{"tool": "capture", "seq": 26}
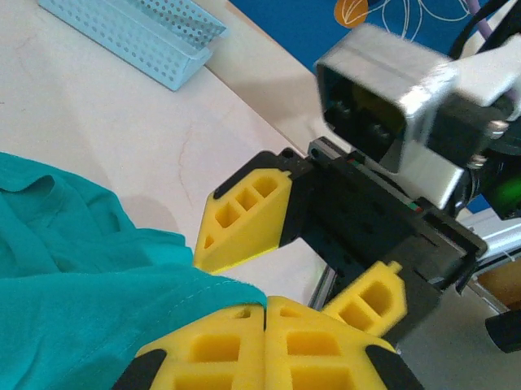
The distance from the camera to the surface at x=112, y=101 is 50 cm.
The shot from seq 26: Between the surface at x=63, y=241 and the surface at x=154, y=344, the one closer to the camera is the surface at x=154, y=344.
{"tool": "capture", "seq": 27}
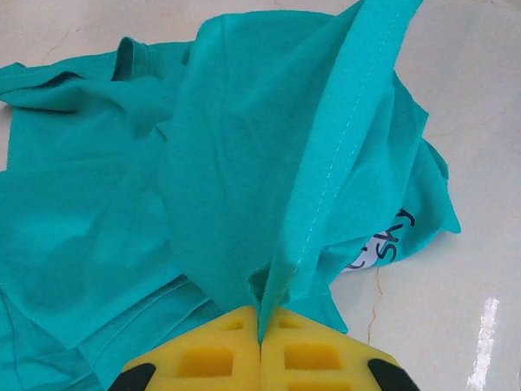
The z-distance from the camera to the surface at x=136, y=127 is 23 cm.
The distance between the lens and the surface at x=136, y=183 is 20 cm.
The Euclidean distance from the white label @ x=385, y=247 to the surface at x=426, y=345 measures 5 cm.
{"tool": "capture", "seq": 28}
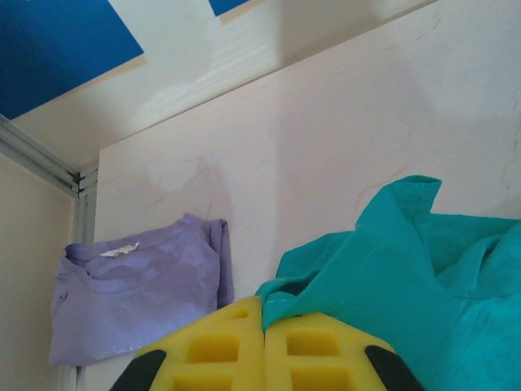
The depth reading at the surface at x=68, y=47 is 46 cm.
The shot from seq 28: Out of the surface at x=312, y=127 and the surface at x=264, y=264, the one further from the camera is the surface at x=312, y=127.
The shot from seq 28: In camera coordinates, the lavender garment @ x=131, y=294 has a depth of 38 cm.
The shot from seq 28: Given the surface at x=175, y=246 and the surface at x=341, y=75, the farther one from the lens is the surface at x=341, y=75.
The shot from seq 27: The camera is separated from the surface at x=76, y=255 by 18 cm.
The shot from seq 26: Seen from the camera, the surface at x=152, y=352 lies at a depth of 6 cm.
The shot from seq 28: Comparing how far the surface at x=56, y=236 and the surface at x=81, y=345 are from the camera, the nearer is the surface at x=81, y=345.
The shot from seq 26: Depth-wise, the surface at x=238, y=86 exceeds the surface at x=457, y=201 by 57 cm.
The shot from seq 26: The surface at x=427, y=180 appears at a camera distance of 16 cm.
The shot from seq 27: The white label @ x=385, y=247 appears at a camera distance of 19 cm.
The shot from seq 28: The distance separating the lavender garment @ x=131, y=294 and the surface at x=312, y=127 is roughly 33 cm.
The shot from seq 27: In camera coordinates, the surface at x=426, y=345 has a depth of 17 cm.
